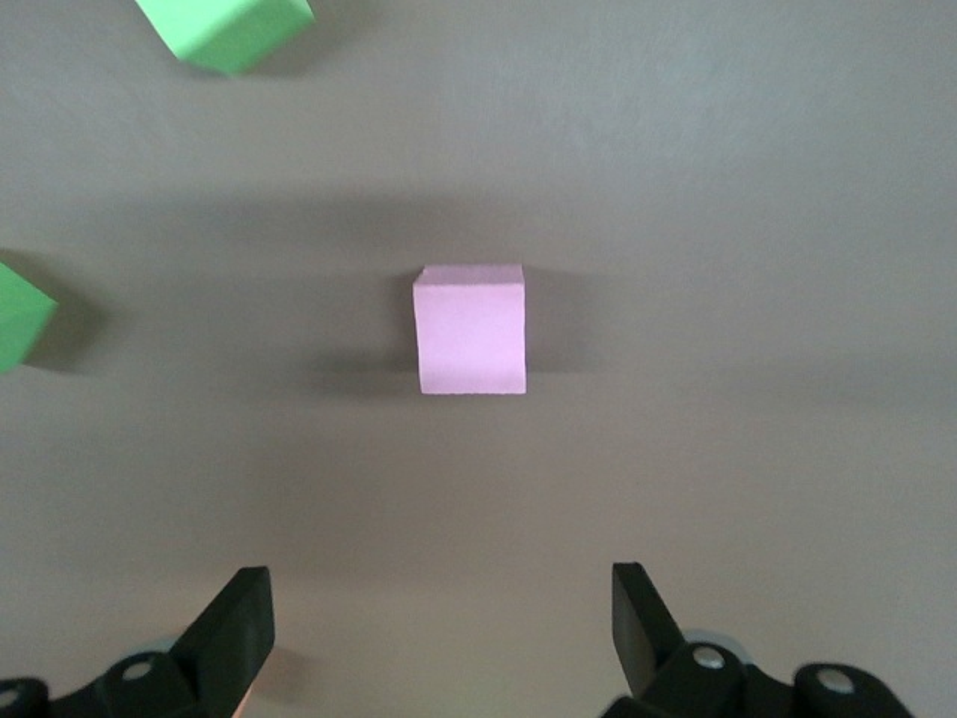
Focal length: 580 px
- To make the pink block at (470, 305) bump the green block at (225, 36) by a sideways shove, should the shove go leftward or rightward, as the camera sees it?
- Leftward
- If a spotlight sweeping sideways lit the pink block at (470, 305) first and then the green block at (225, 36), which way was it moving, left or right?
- Left
